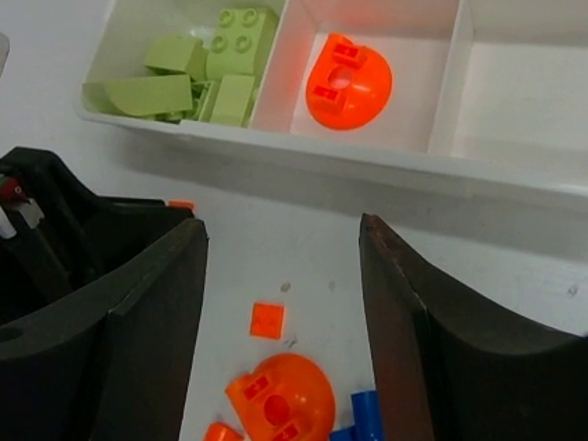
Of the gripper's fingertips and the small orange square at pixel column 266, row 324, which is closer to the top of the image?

The gripper's fingertips are closer to the top edge than the small orange square at pixel column 266, row 324.

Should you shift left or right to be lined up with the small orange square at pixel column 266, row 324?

Left!

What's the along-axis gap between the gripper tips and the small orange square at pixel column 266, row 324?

About 30 mm, forward only.

